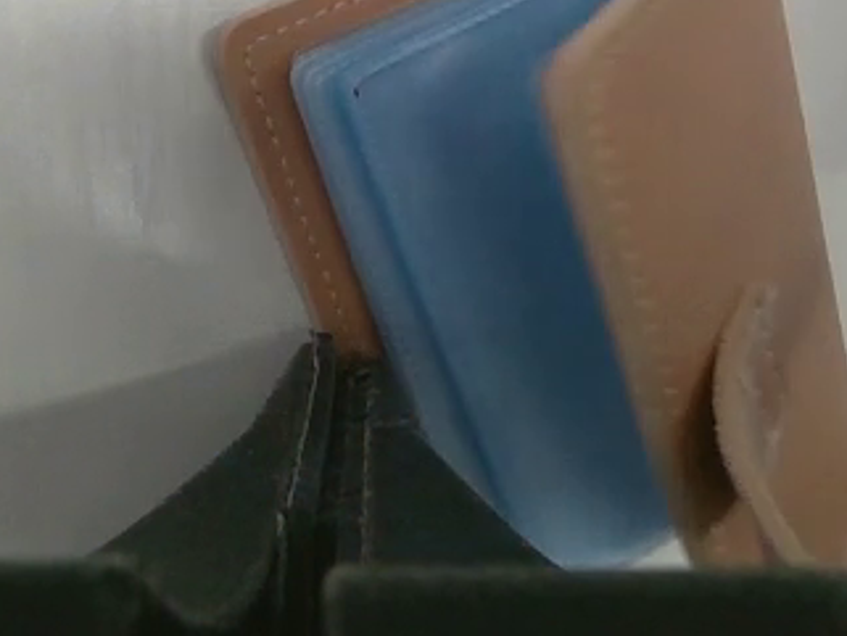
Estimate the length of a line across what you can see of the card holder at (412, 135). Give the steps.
Real size ~ 7.9 cm
Opposite edges: (310, 295), (816, 201)
Apparent size = sqrt((816 - 310)**2 + (295 - 201)**2) = 515 px
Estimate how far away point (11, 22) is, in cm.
12.1
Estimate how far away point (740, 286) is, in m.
0.135
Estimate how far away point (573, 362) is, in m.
0.153
